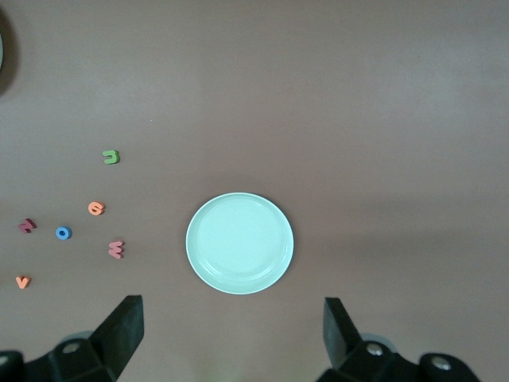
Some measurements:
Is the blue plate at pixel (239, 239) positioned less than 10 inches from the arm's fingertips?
No
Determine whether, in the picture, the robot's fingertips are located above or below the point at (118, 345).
Above
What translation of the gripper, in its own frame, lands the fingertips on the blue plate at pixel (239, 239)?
0.7 inches left, 3.0 inches down and 16.3 inches forward
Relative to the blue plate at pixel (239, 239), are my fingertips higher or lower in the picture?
Lower
